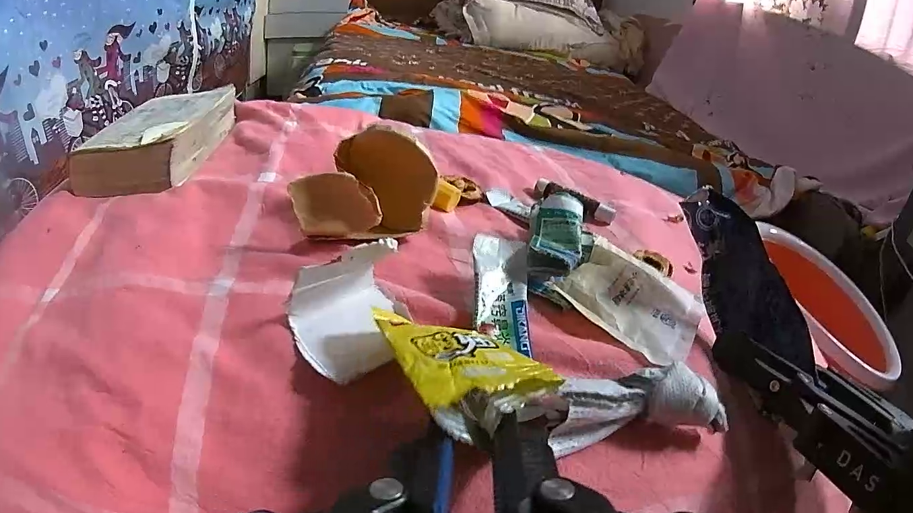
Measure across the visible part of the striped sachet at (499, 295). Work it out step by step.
Real size ≈ 2.1 cm
Endpoints: (474, 297), (527, 294)
Size in pixels = √((527 - 474)² + (297 - 294)²) = 53 px
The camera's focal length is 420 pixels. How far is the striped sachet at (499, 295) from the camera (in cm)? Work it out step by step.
Depth = focal length · real size / size in pixels = 420 · 2.1 / 53 = 16.6 cm
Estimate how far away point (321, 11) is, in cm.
151.9
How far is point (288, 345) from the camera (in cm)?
13.5
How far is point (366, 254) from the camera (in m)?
0.148
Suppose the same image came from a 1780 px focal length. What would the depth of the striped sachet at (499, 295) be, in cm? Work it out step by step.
Depth = focal length · real size / size in pixels = 1780 · 2.1 / 53 = 70.5 cm
